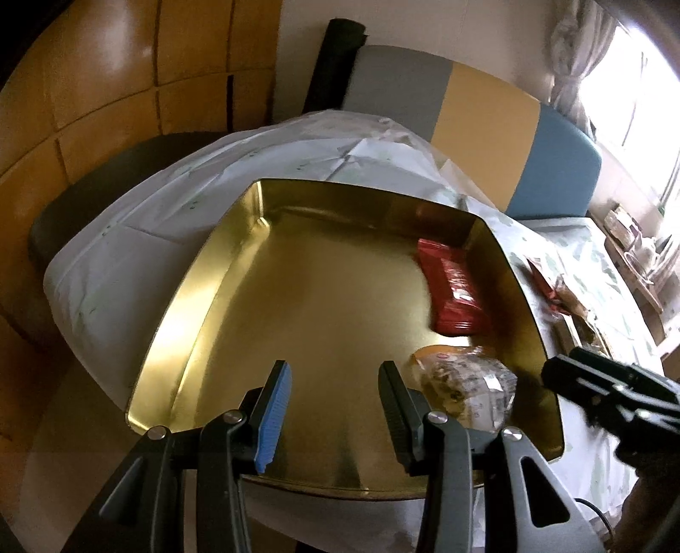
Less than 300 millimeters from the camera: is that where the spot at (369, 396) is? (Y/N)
Y
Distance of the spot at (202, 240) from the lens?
~270 millimeters
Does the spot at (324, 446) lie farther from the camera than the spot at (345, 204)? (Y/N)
N
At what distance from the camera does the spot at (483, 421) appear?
~137 millimeters
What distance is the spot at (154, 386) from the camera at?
~128 millimeters
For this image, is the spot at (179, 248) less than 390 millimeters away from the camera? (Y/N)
Y
